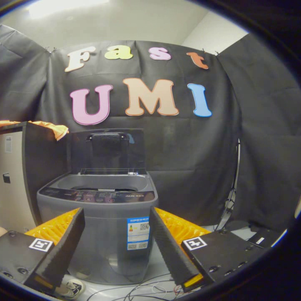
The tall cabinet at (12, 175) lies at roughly 31.0 cm from the camera.
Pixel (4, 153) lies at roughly 30.2 cm from the camera.
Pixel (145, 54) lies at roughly 91.9 cm from the camera.
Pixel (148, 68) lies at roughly 91.1 cm from the camera.
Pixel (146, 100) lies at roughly 88.4 cm from the camera.
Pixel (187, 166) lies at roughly 94.6 cm from the camera.
